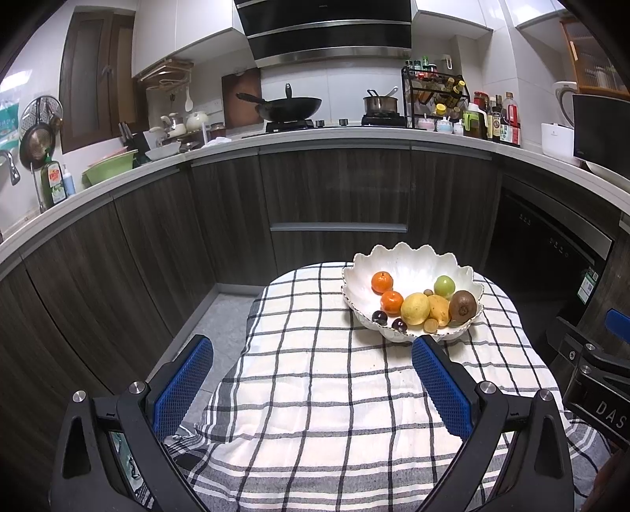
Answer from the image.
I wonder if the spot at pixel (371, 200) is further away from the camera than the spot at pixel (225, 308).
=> no
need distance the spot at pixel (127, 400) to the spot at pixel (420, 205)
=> From the spot at pixel (127, 400) to the spot at pixel (420, 205) it is 39.3 inches.
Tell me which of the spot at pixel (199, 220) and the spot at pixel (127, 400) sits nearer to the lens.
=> Checking the spot at pixel (199, 220) against the spot at pixel (127, 400), the one with less depth is the spot at pixel (127, 400).
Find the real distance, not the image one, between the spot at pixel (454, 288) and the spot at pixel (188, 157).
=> The direct distance between the spot at pixel (454, 288) and the spot at pixel (188, 157) works out to 43.6 inches.
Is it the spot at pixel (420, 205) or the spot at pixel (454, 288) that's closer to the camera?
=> Between the spot at pixel (420, 205) and the spot at pixel (454, 288), the lens is nearest to the spot at pixel (454, 288).
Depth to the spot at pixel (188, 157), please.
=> From where the picture was taken, the spot at pixel (188, 157) is about 35.6 inches away.
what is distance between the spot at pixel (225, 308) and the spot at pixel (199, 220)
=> distance from the spot at pixel (225, 308) to the spot at pixel (199, 220) is roughly 19.1 inches
